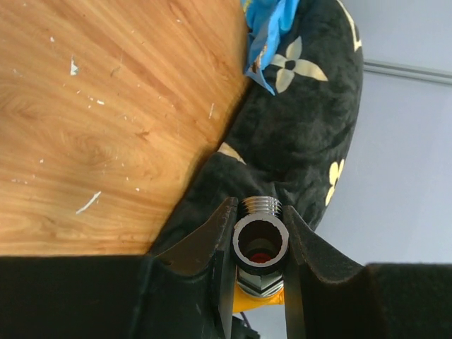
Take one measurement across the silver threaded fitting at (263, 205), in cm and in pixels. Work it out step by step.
Physical size ≈ 1.8 cm
Edges: (242, 203), (281, 208)
Apparent size = √((281 − 242)² + (208 − 203)²) = 39 px
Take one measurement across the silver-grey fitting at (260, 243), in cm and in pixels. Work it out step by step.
Physical size ≈ 4.5 cm
Edges: (260, 196), (260, 296)
Apparent size = 296 − 196 = 100 px
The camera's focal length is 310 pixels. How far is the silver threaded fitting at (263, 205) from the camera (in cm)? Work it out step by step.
Distance from the camera = focal length × physical size ÷ apparent size = 310 × 1.8 ÷ 39 = 14.3 cm
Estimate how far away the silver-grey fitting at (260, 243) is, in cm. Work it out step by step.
Distance from the camera = focal length × physical size ÷ apparent size = 310 × 4.5 ÷ 100 = 13.9 cm
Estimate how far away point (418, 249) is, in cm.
77.9
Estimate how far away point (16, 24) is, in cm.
22.1
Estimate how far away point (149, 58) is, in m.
0.349
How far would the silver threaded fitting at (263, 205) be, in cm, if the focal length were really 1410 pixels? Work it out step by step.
Distance from the camera = focal length × physical size ÷ apparent size = 1410 × 1.8 ÷ 39 = 65.1 cm
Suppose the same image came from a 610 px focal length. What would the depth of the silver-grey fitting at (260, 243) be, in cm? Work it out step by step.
Distance from the camera = focal length × physical size ÷ apparent size = 610 × 4.5 ÷ 100 = 27.4 cm
